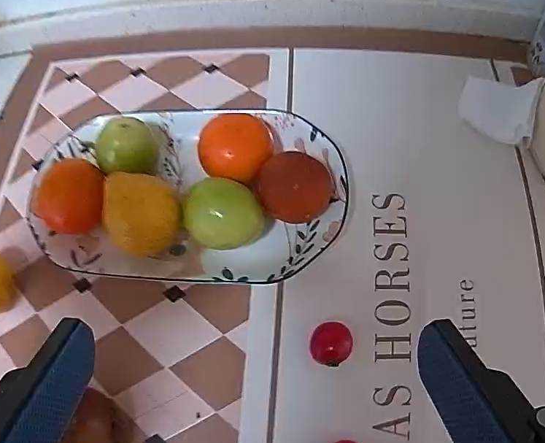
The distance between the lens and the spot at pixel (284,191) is 32.3 cm.
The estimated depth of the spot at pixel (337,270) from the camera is 35.2 cm.
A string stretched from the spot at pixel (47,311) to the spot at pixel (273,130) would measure 25.4 cm.
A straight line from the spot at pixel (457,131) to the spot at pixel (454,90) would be 5.3 cm long.
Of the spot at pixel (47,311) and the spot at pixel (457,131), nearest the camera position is the spot at pixel (47,311).
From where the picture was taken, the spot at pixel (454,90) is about 42.3 cm away.
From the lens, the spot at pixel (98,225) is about 37.1 cm away.
